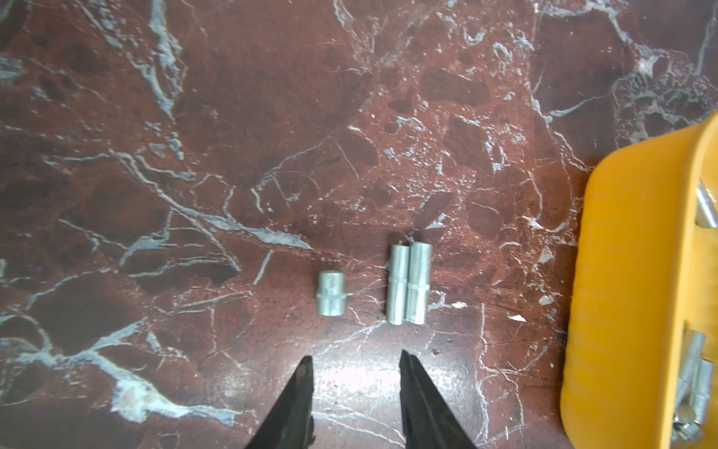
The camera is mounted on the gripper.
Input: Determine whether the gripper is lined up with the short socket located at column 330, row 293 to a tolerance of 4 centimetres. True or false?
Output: true
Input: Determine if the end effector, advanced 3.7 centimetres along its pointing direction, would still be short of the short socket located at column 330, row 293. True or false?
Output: true
